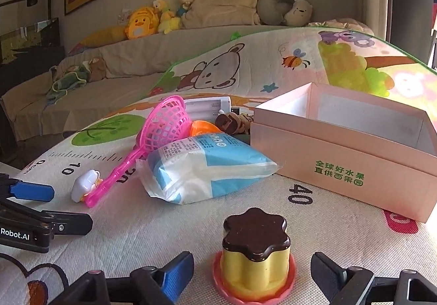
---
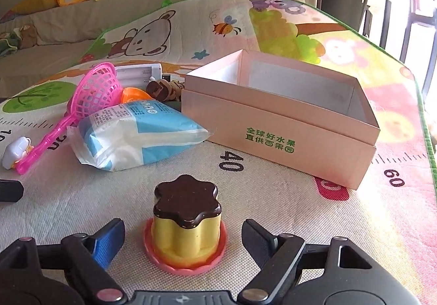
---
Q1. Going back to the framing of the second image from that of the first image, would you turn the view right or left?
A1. right

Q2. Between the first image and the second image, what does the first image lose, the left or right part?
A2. right

